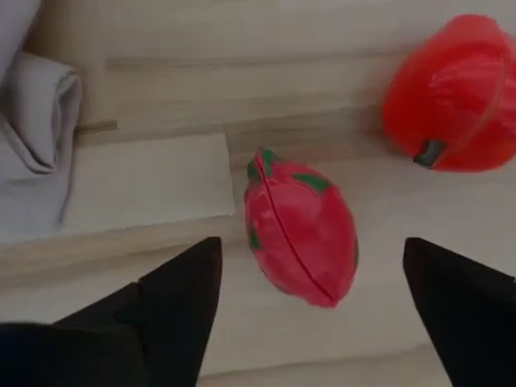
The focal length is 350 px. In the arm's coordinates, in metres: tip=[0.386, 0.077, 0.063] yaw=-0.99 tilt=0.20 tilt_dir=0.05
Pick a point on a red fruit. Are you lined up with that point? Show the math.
Red fruit: pixel (298, 216)
Where the gripper would land: (302, 235)
Gap right in the image ≈ -0.001 m
Gap up in the image ≈ 0.007 m
Image right, in the arm's axes = (cos(yaw), sin(yaw)) = (cos(-0.99), sin(-0.99)) = (0.549, -0.836)
Image up, in the arm's axes = (-sin(yaw), cos(yaw)) = (0.836, 0.549)
Move = gap right × image right + gap up × image up = -0.001 × (0.549, -0.836) + 0.007 × (0.836, 0.549) = (0.005, 0.005) m
Target = tip + move = (0.386, 0.077) + (0.005, 0.005) = (0.391, 0.082) m
Length of the move = √(0.005² + 0.005²) = 0.007 m
Lined up (within 0.02 m)? 0.007 < 0.02, so yes
